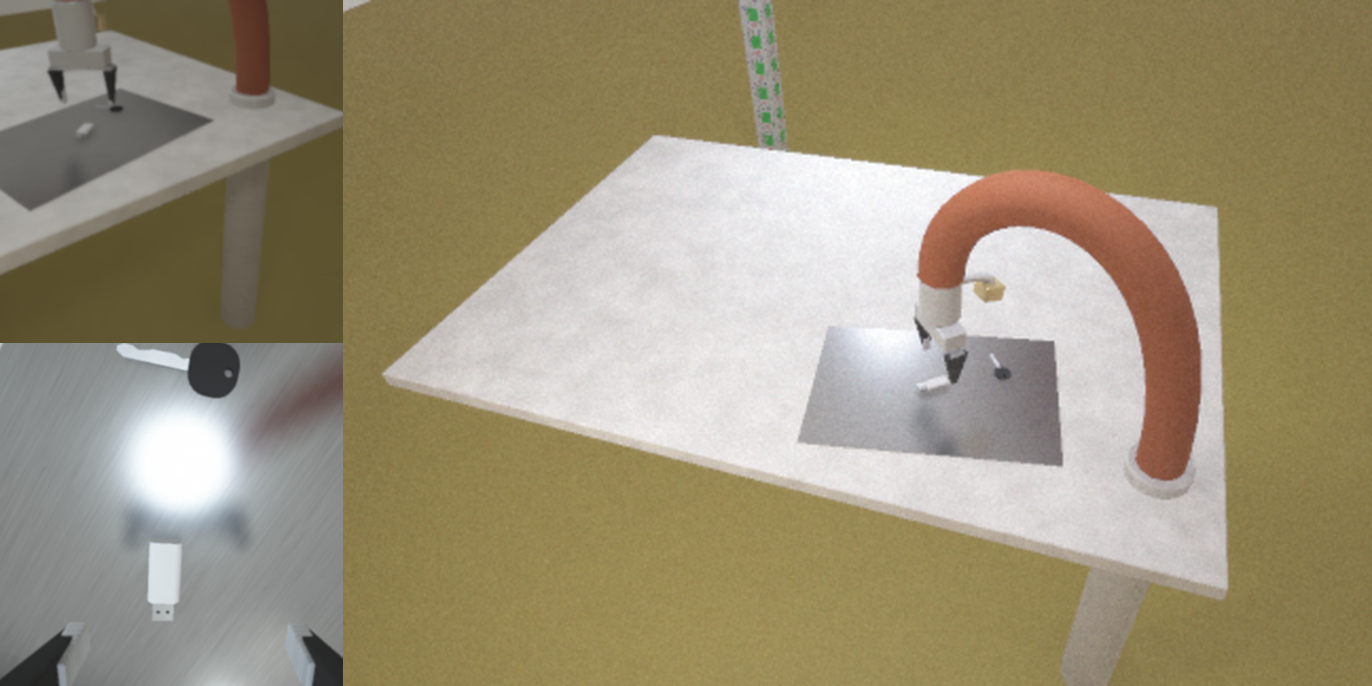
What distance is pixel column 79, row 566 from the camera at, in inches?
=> 6.7
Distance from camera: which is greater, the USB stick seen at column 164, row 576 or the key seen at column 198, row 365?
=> USB stick
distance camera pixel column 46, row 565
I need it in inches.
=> 6.7
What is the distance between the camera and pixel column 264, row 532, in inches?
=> 6.3
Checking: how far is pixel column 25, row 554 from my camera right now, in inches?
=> 6.7
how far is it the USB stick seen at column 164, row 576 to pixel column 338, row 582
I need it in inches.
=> 4.1
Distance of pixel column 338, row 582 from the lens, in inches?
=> 6.5
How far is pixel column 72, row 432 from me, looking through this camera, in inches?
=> 6.0
